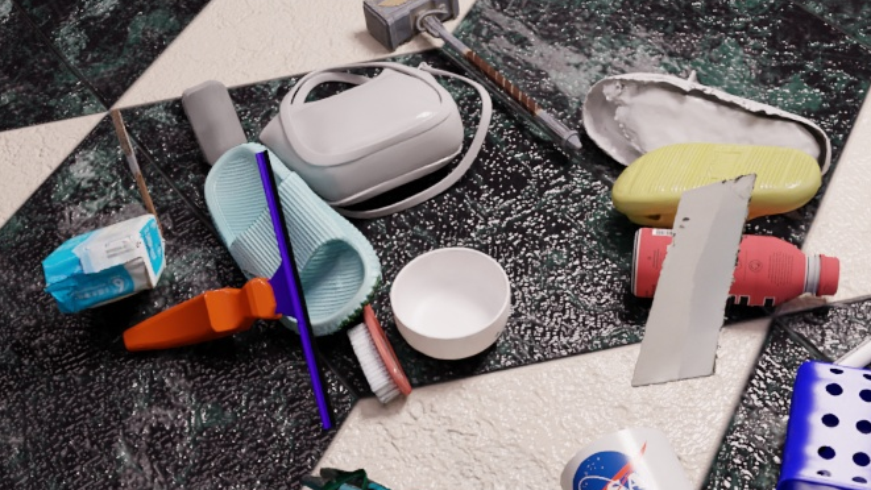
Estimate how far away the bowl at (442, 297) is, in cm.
107.6
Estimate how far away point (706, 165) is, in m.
1.07
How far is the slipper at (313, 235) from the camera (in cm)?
112.7
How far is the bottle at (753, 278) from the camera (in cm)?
106.7
